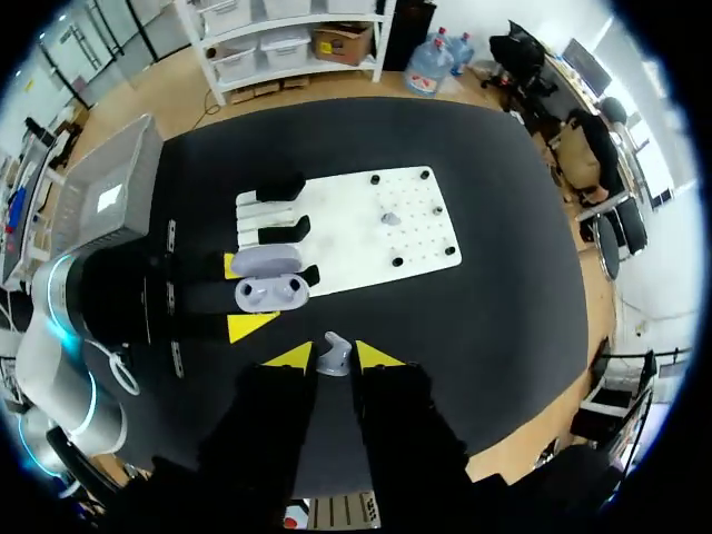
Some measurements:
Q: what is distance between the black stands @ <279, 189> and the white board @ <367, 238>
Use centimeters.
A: Around 13 cm, point to point.
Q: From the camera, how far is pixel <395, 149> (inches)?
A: Estimated at 13 in.
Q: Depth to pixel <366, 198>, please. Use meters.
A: Pixel <366, 198> sits about 0.31 m away.
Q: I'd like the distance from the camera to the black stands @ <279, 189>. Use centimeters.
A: About 28 cm from the camera.
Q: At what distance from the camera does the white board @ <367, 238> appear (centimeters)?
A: The white board @ <367, 238> sits about 30 cm away.
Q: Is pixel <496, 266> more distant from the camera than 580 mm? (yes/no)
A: no
